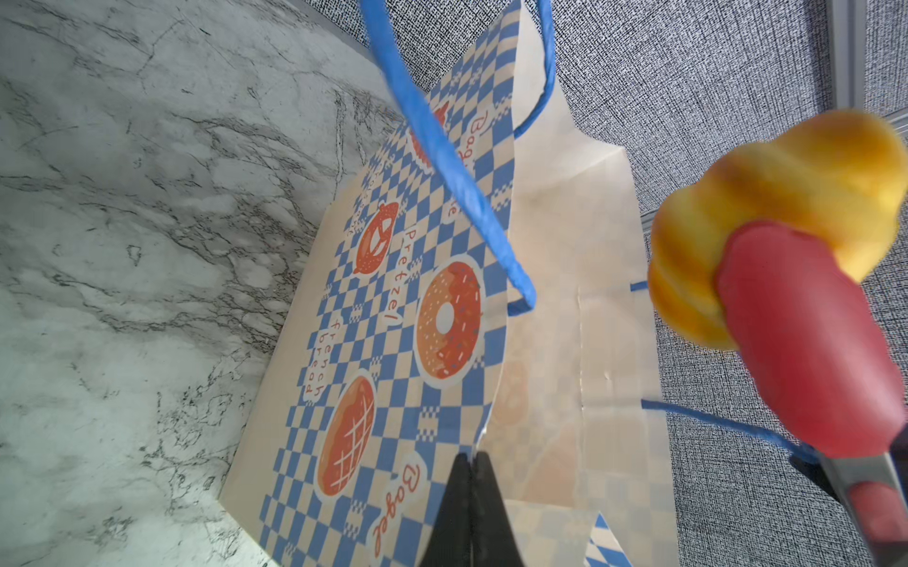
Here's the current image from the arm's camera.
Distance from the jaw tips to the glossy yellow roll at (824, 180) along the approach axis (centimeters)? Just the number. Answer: 2.6
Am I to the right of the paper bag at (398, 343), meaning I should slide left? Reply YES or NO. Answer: YES
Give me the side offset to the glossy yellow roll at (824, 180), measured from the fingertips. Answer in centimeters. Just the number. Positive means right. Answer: +9.8
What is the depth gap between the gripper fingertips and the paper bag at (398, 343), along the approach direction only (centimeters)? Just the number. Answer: 4.7
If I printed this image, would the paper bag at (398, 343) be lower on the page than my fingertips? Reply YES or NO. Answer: NO
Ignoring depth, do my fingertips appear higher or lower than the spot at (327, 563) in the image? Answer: higher
